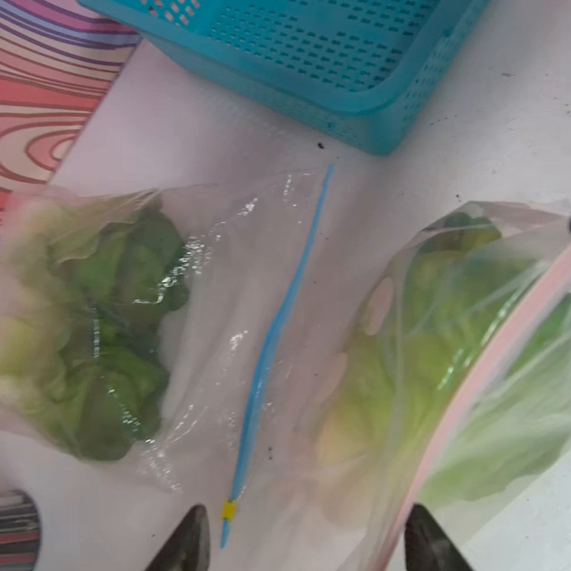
Prompt: Along the gripper frame's vertical axis, how far is the teal basket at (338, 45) from where the gripper points? Answer in mm.
Response: 131 mm up

Prompt: Depth to the teal basket, please. Answer in mm.
Response: About 362 mm

Prompt: Relative to the TCP, is the teal basket off to the right? True or false?
Response: True

